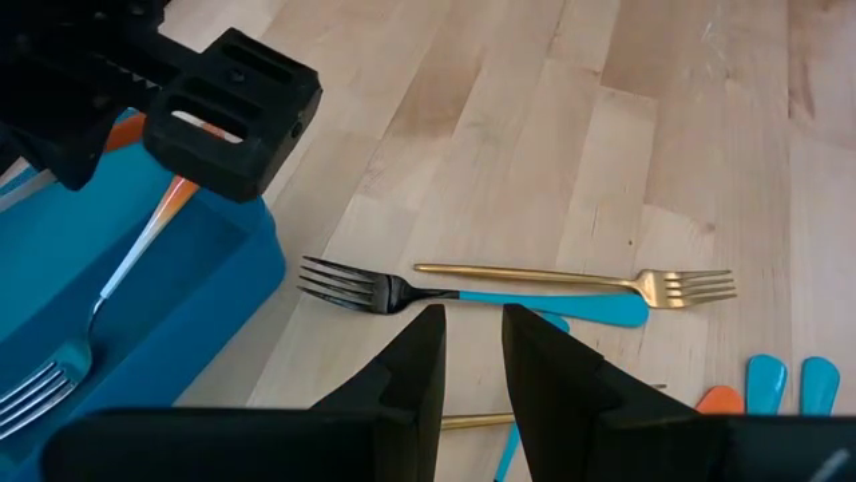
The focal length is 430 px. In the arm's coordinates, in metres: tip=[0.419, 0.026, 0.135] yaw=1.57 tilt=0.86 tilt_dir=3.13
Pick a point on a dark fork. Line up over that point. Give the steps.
Dark fork: at (367, 292)
Where the gripper would land: (448, 408)
Offset right in the picture ≈ -0.048 m
Offset up in the picture ≈ 0.065 m
Picture right, in the arm's axes = (cos(yaw), sin(yaw)) = (cos(1.57), sin(1.57)) = (0.001, 1.000)
Picture up, in the arm's axes = (-sin(yaw), cos(yaw)) = (-1.000, 0.001)
Move = offset right × picture right + offset up × picture up = -0.048 × (0.001, 1.000) + 0.065 × (-1.000, 0.001) = (-0.065, -0.048) m
Goal = tip + move = (0.419, 0.026) + (-0.065, -0.048) = (0.354, -0.022) m
Length of the move = √((-0.065)² + (-0.048)²) = 0.081 m
Already lined up (within 0.02 m)? 0.081 ≥ 0.02, so no
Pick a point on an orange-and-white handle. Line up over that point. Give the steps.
Orange-and-white handle: at (158, 218)
Where the gripper would land: (448, 408)
Offset right in the picture ≈ -0.155 m
Offset up in the picture ≈ 0.088 m
Picture right, in the arm's axes = (cos(yaw), sin(yaw)) = (cos(1.57), sin(1.57)) = (0.001, 1.000)
Picture up, in the arm's axes = (-sin(yaw), cos(yaw)) = (-1.000, 0.001)
Move = offset right × picture right + offset up × picture up = -0.155 × (0.001, 1.000) + 0.088 × (-1.000, 0.001) = (-0.088, -0.155) m
Goal = tip + move = (0.419, 0.026) + (-0.088, -0.155) = (0.331, -0.129) m
Length of the move = √((-0.088)² + (-0.155)²) = 0.178 m
Already lined up (within 0.02 m)? 0.178 ≥ 0.02, so no
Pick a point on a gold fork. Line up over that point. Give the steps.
Gold fork: at (670, 288)
Where the gripper would land: (448, 408)
Offset right in the picture ≈ 0.136 m
Offset up in the picture ≈ 0.067 m
Picture right, in the arm's axes = (cos(yaw), sin(yaw)) = (cos(1.57), sin(1.57)) = (0.001, 1.000)
Picture up, in the arm's axes = (-sin(yaw), cos(yaw)) = (-1.000, 0.001)
Move = offset right × picture right + offset up × picture up = 0.136 × (0.001, 1.000) + 0.067 × (-1.000, 0.001) = (-0.067, 0.136) m
Goal = tip + move = (0.419, 0.026) + (-0.067, 0.136) = (0.352, 0.162) m
Length of the move = √((-0.067)² + 0.136²) = 0.152 m
Already lined up (within 0.02 m)? 0.152 ≥ 0.02, so no
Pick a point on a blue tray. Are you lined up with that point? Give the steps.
Blue tray: at (189, 263)
Where the gripper would land: (448, 408)
Offset right in the picture ≈ -0.162 m
Offset up in the picture ≈ 0.086 m
Picture right, in the arm's axes = (cos(yaw), sin(yaw)) = (cos(1.57), sin(1.57)) = (0.001, 1.000)
Picture up, in the arm's axes = (-sin(yaw), cos(yaw)) = (-1.000, 0.001)
Move = offset right × picture right + offset up × picture up = -0.162 × (0.001, 1.000) + 0.086 × (-1.000, 0.001) = (-0.086, -0.162) m
Goal = tip + move = (0.419, 0.026) + (-0.086, -0.162) = (0.333, -0.136) m
Length of the move = √((-0.086)² + (-0.162)²) = 0.183 m
Lined up (within 0.02 m)? 0.183 ≥ 0.02, so no
